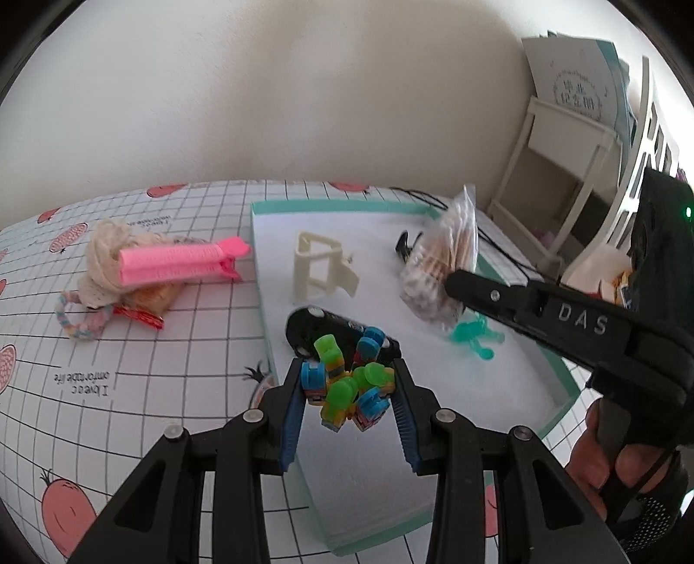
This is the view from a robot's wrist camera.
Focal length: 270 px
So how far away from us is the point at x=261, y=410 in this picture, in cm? It's about 8.3 centimeters away.
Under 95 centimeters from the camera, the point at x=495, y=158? yep
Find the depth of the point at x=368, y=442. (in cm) Depth: 14.2 centimeters.
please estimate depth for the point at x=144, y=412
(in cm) That's 12.1 centimeters.
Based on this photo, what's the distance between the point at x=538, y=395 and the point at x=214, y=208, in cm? Looks like 40.4 centimeters.
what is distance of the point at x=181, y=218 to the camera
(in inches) Close to 10.4 inches.
